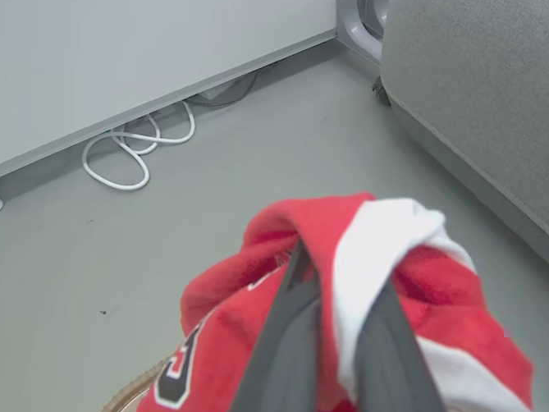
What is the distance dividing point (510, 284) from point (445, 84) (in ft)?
0.902

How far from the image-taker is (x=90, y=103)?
644 millimetres

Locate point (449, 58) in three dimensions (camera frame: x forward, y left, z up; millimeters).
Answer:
(422, -197, 167)

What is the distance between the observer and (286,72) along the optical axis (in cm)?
82.2

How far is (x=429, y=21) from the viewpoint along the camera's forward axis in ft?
1.416

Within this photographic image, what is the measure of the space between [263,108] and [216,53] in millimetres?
129

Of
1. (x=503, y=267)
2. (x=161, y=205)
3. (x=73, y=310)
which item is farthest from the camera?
(x=161, y=205)

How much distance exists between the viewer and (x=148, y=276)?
1.896 feet

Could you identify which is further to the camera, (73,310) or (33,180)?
(33,180)

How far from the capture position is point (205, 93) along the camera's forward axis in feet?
2.568

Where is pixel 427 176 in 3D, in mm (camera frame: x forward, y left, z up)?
(610, -245, 48)

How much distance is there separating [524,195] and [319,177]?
12.45 inches

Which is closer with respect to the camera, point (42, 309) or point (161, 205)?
point (42, 309)

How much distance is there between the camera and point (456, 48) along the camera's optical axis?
406 mm

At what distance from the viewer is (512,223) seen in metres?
0.451

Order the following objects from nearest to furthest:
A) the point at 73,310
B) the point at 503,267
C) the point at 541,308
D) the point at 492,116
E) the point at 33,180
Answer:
the point at 492,116 < the point at 541,308 < the point at 503,267 < the point at 73,310 < the point at 33,180

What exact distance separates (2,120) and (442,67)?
1.935ft

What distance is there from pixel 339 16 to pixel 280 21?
12.9cm

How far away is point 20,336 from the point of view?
0.555m

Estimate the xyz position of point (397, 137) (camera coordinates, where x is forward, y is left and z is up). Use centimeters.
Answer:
(67.0, -21.5, 11.9)

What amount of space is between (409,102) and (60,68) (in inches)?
18.97

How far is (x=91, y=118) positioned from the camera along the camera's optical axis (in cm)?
66.2

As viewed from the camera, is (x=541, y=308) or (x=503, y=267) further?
(x=503, y=267)
